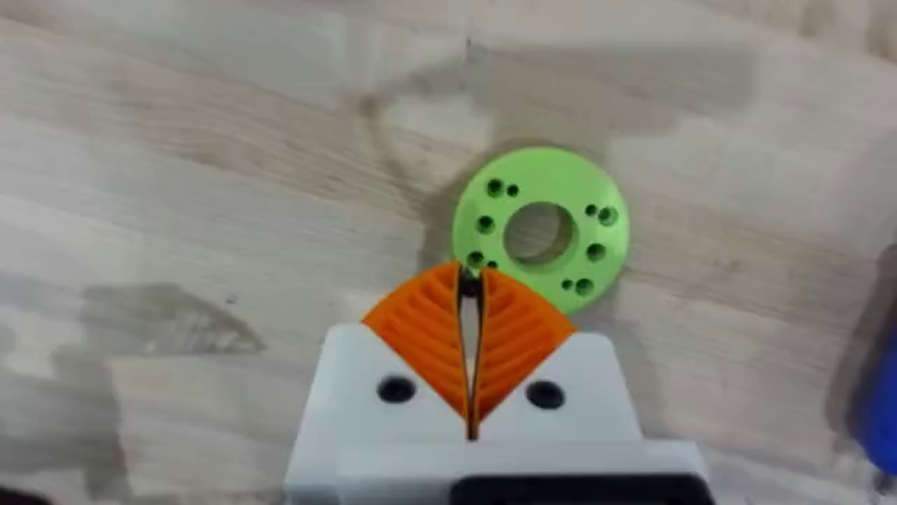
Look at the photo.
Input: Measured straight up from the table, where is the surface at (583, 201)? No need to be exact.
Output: It's 0.02m up.
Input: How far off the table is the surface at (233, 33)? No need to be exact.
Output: It's 0.00m up.
